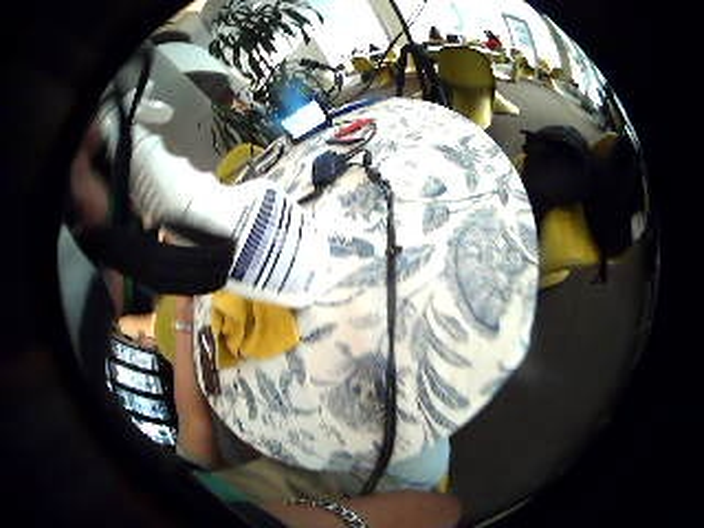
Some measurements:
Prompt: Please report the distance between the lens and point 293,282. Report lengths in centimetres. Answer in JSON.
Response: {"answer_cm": 14.7}

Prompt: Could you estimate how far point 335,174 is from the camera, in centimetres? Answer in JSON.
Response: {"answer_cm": 24.2}

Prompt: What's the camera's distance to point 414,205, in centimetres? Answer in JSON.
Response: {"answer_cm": 17.3}

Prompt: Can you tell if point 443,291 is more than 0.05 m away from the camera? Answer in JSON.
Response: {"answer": true}

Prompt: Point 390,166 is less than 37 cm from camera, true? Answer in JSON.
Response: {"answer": true}

